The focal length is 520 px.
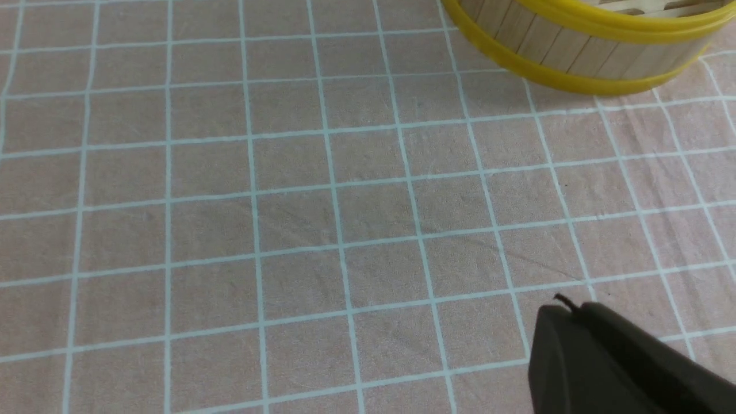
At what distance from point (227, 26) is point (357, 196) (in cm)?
15.4

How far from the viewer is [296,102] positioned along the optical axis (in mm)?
338

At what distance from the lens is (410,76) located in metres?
0.35

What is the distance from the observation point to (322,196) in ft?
1.03

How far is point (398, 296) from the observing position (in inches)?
11.51

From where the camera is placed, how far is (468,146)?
33.7cm

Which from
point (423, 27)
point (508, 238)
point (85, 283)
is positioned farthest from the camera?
point (423, 27)

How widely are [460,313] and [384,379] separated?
0.06m

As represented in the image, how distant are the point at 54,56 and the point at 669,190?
40.4 cm

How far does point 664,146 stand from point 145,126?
337 millimetres

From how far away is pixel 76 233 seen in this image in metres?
0.29

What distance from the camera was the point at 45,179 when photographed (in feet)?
0.98

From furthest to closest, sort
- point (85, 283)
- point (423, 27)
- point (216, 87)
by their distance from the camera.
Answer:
point (423, 27) > point (216, 87) > point (85, 283)

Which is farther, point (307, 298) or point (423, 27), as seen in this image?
point (423, 27)

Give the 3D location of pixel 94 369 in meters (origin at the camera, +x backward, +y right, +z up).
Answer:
(-0.262, -0.139, -0.078)

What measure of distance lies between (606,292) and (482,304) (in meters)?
0.08

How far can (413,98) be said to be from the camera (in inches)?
13.70

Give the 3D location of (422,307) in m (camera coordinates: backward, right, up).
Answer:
(-0.291, 0.029, -0.053)

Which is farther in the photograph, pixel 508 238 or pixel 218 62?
pixel 218 62

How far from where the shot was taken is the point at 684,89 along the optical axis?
372mm

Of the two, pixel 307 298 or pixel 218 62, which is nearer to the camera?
pixel 307 298

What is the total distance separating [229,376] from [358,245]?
9.8 centimetres

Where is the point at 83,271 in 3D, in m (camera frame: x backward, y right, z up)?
(-0.281, -0.155, -0.031)
